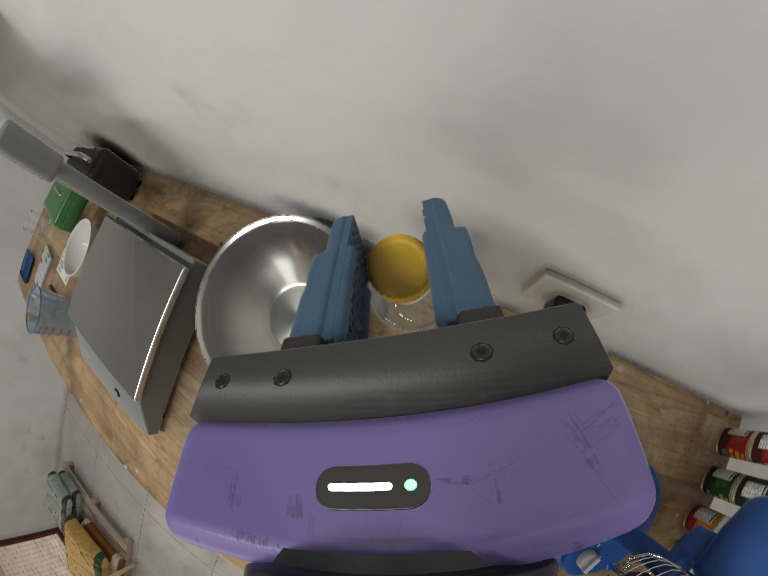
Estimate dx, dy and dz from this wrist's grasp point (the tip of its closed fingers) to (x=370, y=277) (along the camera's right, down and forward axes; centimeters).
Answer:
(-1.1, 2.2, -0.6)

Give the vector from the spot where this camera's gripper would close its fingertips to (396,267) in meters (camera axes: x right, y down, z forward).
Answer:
(0.001, 0.017, -0.007)

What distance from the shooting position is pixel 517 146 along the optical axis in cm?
14.2

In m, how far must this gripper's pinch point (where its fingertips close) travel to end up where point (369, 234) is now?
0.253

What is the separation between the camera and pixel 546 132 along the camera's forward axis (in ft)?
0.402

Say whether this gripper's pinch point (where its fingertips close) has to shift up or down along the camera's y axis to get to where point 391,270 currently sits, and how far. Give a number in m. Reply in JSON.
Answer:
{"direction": "down", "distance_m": 0.019}

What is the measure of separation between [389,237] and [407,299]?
0.098 feet

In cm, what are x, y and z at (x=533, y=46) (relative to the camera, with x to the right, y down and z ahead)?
(5.5, -8.8, 8.4)

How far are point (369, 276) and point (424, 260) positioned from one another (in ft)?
0.085

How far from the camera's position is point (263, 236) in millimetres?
422

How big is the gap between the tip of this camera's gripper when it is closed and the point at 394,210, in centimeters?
15.0

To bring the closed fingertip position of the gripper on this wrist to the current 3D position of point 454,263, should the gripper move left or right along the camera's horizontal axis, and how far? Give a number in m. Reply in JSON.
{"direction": "right", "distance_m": 0.017}

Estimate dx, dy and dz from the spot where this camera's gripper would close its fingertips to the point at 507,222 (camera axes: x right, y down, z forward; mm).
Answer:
(86, -21, 68)

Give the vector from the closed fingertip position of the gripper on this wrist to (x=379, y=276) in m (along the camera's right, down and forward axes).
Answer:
(-0.007, 0.021, -0.006)

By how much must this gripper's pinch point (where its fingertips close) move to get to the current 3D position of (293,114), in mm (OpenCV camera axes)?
(-69, -97, 48)

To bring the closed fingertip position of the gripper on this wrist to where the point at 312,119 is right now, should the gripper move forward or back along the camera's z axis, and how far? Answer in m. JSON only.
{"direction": "forward", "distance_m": 0.046}

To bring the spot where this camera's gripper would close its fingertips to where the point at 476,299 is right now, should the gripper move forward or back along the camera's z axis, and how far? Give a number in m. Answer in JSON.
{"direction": "back", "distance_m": 0.066}

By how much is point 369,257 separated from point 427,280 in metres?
0.029

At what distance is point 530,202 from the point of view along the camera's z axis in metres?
0.182

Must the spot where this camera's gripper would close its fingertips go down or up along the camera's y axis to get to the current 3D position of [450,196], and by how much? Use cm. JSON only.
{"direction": "up", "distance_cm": 4.0}
